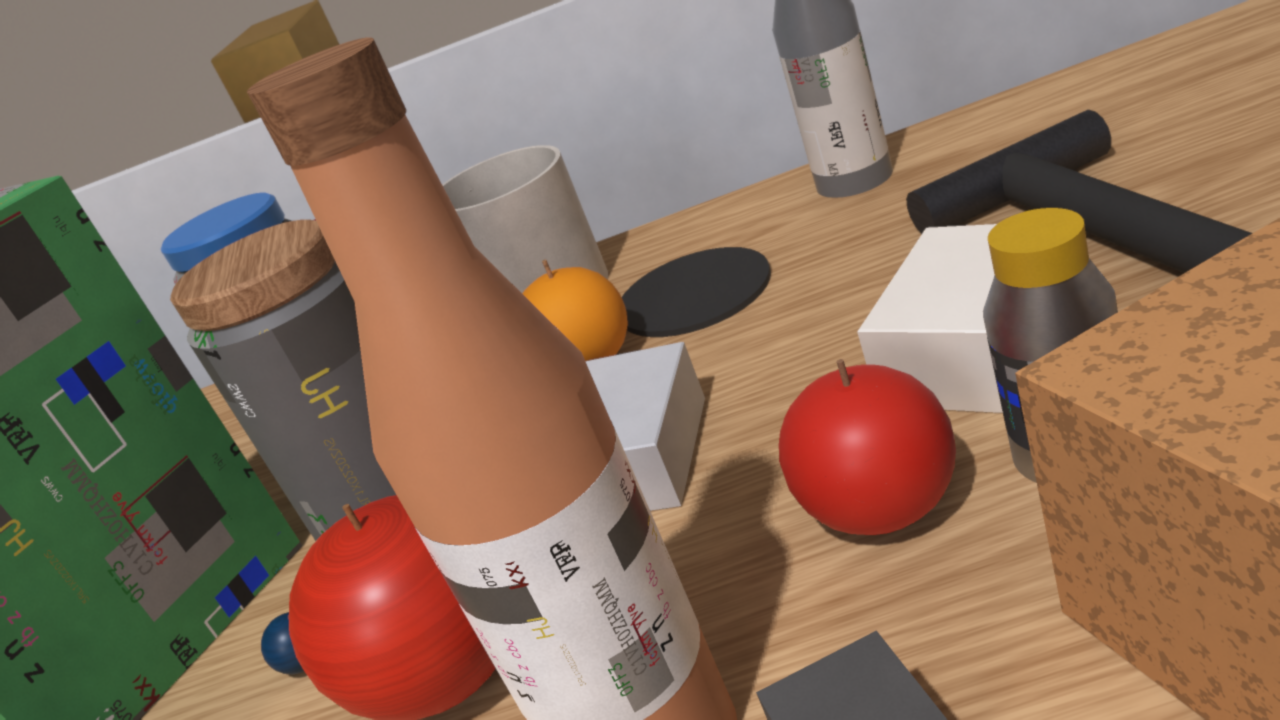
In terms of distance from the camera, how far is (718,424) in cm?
48.2

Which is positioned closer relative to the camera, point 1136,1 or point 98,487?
point 98,487

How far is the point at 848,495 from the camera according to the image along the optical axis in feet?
1.170

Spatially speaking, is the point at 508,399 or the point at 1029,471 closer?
the point at 508,399

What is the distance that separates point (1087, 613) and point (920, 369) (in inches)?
5.37

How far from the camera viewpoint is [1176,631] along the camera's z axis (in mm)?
274

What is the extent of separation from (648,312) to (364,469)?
20.8cm

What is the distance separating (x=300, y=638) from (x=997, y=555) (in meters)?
0.239

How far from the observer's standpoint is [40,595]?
0.408 metres

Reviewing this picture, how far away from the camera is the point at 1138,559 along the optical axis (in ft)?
0.899

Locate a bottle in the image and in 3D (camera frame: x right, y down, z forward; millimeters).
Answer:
(489,421), at (-36, 15, 249)

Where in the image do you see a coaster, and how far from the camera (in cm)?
(695, 291), 59.6 cm

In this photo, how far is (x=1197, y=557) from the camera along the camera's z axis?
0.821 feet

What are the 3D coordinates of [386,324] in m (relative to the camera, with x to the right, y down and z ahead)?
(-0.059, -0.008, 0.246)

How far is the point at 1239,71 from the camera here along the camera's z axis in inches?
23.92

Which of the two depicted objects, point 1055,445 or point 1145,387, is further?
point 1055,445

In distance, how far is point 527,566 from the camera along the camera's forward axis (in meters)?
0.265

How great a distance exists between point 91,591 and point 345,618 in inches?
5.88

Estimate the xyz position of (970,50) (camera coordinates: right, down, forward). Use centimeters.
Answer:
(29.2, -27.4, 92.8)
